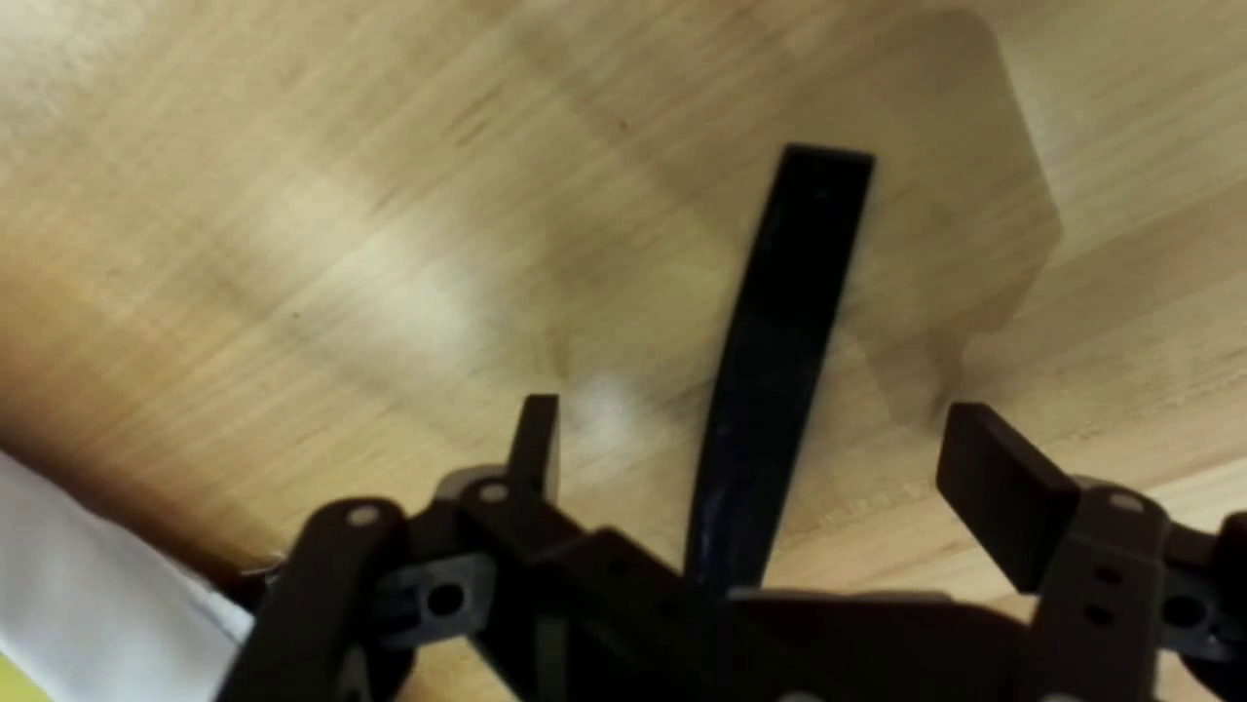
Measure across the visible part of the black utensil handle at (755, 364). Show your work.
Physical span: about 2.2 cm
Endpoints: (722, 356), (816, 381)
Apparent span = sqrt((816 - 722)^2 + (381 - 356)^2) = 97 px
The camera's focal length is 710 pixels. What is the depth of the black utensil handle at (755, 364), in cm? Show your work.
Depth = focal length * physical span / apparent span = 710 * 2.2 / 97 = 16.1 cm
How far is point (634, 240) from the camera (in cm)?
14.1
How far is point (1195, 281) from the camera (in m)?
0.14
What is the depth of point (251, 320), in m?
0.16
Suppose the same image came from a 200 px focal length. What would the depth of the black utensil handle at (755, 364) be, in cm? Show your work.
Depth = focal length * physical span / apparent span = 200 * 2.2 / 97 = 4.5 cm
